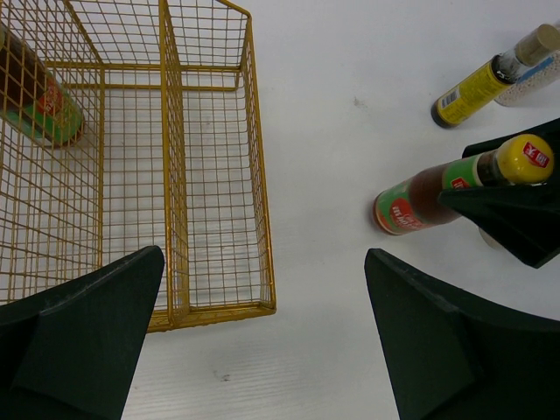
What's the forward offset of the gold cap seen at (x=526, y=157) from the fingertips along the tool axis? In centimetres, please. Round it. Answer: 8 cm along the approach axis.
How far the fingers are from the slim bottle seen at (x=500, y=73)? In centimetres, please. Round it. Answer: I estimate 35 cm.
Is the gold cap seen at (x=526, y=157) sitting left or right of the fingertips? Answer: Right, no doubt.
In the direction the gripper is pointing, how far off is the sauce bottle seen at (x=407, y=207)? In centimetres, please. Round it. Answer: 13 cm ahead.
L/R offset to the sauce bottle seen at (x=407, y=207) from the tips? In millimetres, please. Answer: 129 mm right, more or less.
